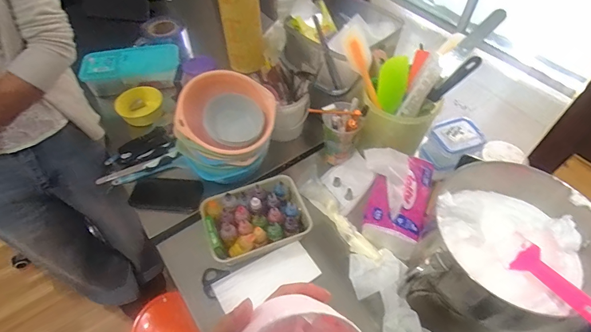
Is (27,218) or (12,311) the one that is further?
(12,311)

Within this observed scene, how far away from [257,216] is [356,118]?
282mm

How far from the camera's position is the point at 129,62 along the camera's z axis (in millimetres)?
991

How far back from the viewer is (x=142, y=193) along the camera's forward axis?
2.547ft

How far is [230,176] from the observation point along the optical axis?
72.5 cm

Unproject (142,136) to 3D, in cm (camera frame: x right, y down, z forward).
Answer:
(-39.0, -7.5, 86.9)

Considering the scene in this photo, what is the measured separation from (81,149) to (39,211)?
0.20 metres

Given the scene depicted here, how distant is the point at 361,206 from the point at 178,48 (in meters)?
0.72

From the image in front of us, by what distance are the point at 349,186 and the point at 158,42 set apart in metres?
0.72

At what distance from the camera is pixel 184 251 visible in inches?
29.06

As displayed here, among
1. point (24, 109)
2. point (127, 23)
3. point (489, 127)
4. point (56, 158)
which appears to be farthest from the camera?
point (489, 127)

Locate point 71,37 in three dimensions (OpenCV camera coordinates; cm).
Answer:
(-45.7, -26.3, 69.8)

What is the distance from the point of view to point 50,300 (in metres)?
1.34

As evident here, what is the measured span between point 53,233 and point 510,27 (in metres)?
2.62

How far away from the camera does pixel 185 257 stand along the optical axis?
74.5 cm

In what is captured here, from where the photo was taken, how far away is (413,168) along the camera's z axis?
699mm

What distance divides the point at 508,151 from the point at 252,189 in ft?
1.74

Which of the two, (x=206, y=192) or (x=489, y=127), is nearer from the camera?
(x=206, y=192)

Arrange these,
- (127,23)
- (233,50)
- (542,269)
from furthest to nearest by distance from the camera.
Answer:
(127,23) → (233,50) → (542,269)

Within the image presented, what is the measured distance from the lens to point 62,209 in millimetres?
927

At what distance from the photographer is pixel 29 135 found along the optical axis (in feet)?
2.20

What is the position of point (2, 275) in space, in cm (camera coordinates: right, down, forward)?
(-116.5, 43.3, 135.6)

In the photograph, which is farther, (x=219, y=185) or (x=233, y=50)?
(x=233, y=50)
